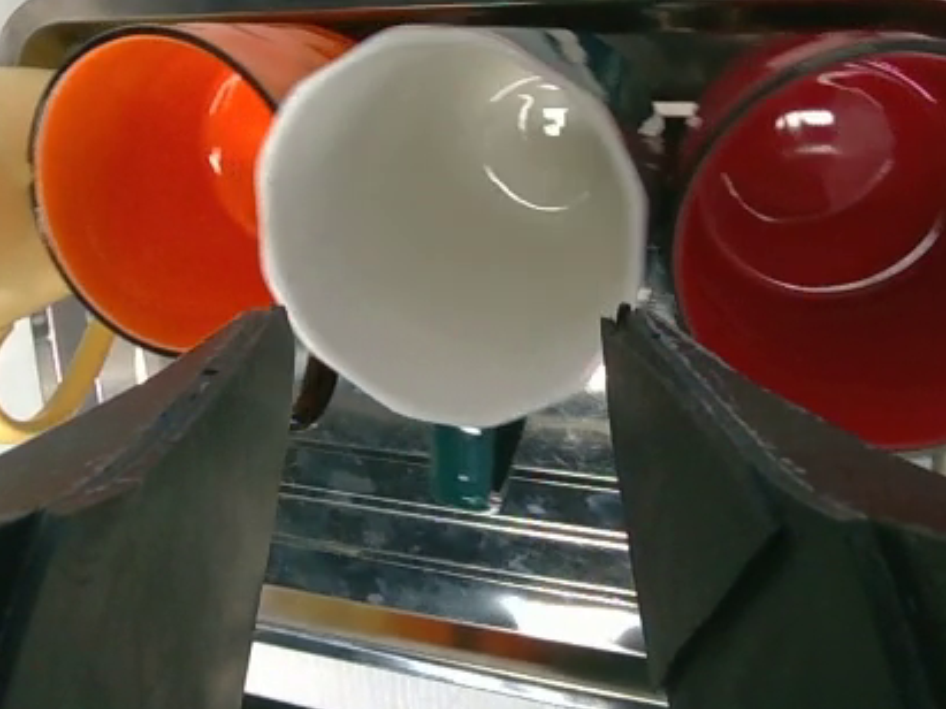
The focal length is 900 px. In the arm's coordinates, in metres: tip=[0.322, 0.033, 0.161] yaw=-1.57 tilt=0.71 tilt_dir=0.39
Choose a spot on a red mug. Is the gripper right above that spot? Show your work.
Red mug: at (901, 226)
Where the gripper would land: (588, 179)
Offset right in the picture ≈ 0.088 m
Offset up in the picture ≈ -0.008 m
Picture right, in the arm's axes = (cos(yaw), sin(yaw)) = (cos(-1.57), sin(-1.57)) = (0.001, -1.000)
Picture up, in the arm's axes = (-sin(yaw), cos(yaw)) = (1.000, 0.001)
Move = offset right × picture right + offset up × picture up = 0.088 × (0.001, -1.000) + (-0.008) × (1.000, 0.001) = (-0.008, -0.088) m
Target = tip + move = (0.322, 0.033) + (-0.008, -0.088) = (0.314, -0.055) m
Distance to move = √((-0.008)² + (-0.088)²) = 0.088 m
Lined up (within 0.02 m)? 0.088 ≥ 0.02, so no
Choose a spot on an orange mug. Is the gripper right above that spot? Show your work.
Orange mug: at (155, 116)
Where the gripper would land: (588, 179)
Offset right in the picture ≈ -0.127 m
Offset up in the picture ≈ 0.020 m
Picture right, in the arm's axes = (cos(yaw), sin(yaw)) = (cos(-1.57), sin(-1.57)) = (0.001, -1.000)
Picture up, in the arm's axes = (-sin(yaw), cos(yaw)) = (1.000, 0.001)
Move = offset right × picture right + offset up × picture up = -0.127 × (0.001, -1.000) + 0.020 × (1.000, 0.001) = (0.020, 0.127) m
Target = tip + move = (0.322, 0.033) + (0.020, 0.127) = (0.342, 0.160) m
Distance to move = √(0.020² + 0.127²) = 0.129 m
Lined up (within 0.02 m)? 0.129 ≥ 0.02, so no
